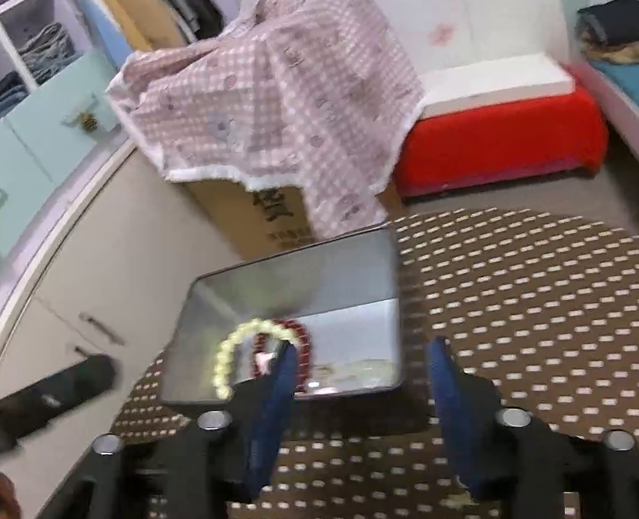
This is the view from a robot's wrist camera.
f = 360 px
Prompt: At what distance from the camera does the metal tin @ (x=360, y=278) appear? Roughly is fine. Use a full sentence.
Response: The range from the camera to the metal tin @ (x=360, y=278) is 23 cm.

Prompt: The point at (x=373, y=244) — depth? Roughly is fine. Use a full sentence.
Response: The distance between the lens and the point at (x=373, y=244) is 21 cm.

